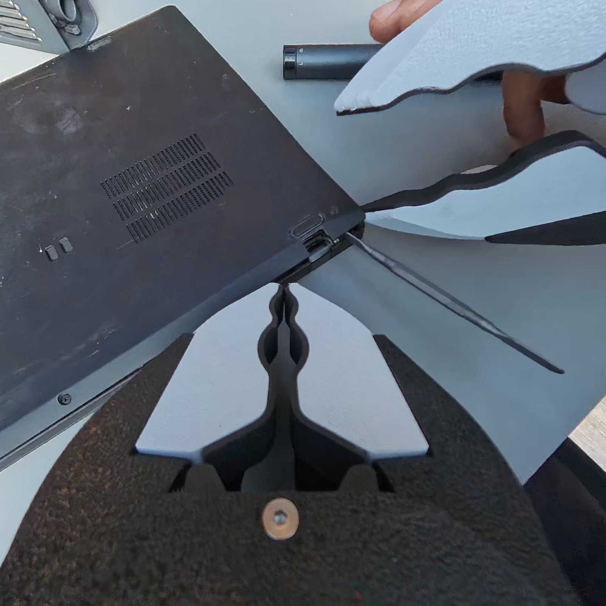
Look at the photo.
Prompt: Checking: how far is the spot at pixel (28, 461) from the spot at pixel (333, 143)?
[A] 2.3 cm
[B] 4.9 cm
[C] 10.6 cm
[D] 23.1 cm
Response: D

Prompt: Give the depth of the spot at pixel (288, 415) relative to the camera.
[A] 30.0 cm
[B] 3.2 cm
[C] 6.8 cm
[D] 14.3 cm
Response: D

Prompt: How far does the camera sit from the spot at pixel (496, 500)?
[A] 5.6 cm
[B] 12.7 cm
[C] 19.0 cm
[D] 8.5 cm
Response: A

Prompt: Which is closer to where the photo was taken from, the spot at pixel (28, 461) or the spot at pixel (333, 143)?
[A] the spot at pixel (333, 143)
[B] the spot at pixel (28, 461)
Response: B

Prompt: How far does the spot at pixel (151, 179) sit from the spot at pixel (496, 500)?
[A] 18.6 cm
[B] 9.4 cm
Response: A

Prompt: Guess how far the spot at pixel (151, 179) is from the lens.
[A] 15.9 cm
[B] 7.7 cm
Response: A

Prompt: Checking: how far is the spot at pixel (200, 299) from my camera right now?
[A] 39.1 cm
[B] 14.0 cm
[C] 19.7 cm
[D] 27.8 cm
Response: B

